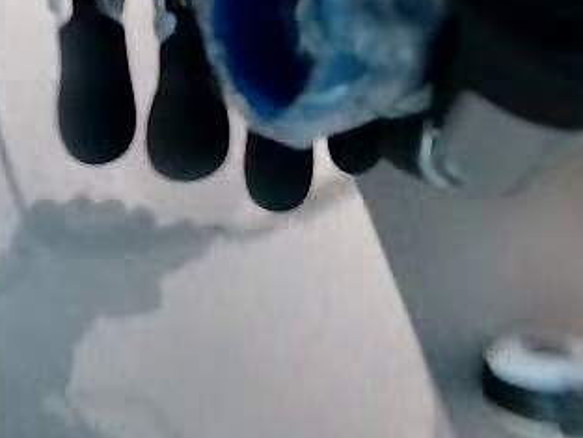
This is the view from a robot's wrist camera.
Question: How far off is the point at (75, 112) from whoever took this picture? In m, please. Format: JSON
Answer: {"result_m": 0.117}

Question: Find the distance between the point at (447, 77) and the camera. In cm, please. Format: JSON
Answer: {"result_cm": 8.5}

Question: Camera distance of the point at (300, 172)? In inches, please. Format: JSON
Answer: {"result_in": 5.0}

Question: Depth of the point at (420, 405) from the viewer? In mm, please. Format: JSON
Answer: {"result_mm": 487}

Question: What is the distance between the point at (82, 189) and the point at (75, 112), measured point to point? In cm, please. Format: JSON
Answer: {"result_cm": 27.3}

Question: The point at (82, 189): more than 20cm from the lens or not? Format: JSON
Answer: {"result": true}

